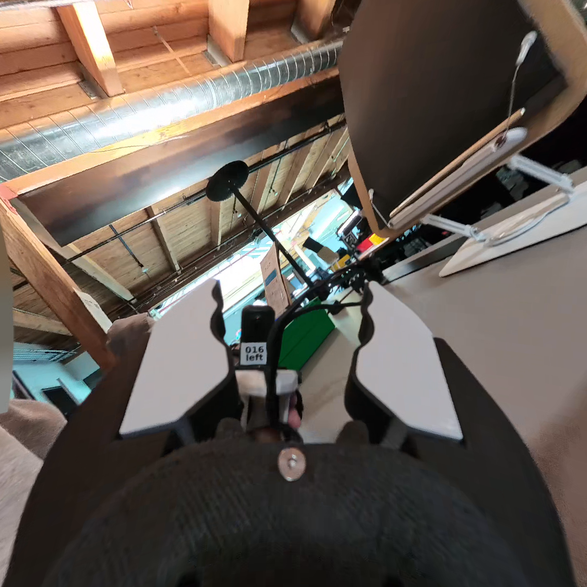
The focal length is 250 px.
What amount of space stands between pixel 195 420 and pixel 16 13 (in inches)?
119.37

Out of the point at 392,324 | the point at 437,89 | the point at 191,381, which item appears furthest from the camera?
the point at 437,89

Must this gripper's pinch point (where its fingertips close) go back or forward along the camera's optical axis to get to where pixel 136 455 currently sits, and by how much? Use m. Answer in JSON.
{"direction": "back", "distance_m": 0.091}

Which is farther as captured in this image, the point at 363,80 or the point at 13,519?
the point at 363,80

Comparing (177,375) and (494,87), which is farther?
(494,87)

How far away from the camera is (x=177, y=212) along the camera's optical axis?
4.57m

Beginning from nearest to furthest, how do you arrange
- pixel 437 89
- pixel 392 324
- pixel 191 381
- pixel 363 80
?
pixel 191 381, pixel 392 324, pixel 437 89, pixel 363 80

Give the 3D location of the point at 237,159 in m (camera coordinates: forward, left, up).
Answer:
(2.697, 0.611, 1.472)

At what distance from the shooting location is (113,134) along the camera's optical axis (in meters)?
1.84

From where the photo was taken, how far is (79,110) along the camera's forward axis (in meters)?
1.72

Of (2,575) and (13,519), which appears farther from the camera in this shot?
(13,519)

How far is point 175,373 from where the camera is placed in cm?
7.4

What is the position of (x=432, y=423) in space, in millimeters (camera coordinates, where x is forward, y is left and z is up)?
(62, -35, -33)

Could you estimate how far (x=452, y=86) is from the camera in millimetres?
329

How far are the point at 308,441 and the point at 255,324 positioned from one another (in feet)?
0.53

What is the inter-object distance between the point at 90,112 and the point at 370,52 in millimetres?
2196

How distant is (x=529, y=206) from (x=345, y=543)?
0.64 m

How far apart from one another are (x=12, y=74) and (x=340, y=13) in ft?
11.90

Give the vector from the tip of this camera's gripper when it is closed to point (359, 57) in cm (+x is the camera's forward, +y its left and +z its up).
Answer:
(35.1, -13.5, 47.0)

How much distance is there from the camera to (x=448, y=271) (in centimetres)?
45.6

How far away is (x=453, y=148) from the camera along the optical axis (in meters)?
0.34

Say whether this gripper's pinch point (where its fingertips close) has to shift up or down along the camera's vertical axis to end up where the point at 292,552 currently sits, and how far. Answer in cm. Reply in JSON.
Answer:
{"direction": "down", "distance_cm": 4.9}

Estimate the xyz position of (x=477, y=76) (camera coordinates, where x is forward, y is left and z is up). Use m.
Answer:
(0.301, -0.225, 0.265)

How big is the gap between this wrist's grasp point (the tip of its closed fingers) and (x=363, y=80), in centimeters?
55.7

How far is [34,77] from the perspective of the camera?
6.250 ft

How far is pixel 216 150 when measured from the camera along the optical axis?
2.63 metres

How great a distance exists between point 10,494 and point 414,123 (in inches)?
25.05
